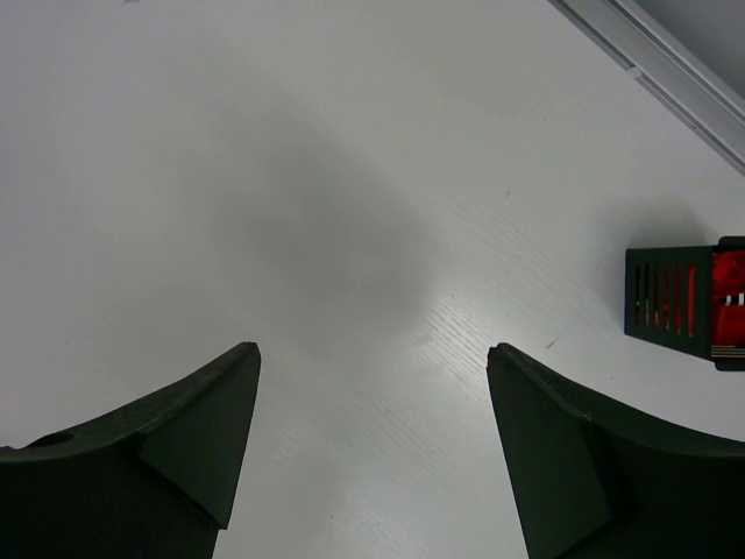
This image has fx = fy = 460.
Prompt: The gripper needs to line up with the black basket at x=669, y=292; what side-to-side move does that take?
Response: 212 mm right

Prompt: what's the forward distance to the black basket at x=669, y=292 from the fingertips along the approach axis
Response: 127 mm

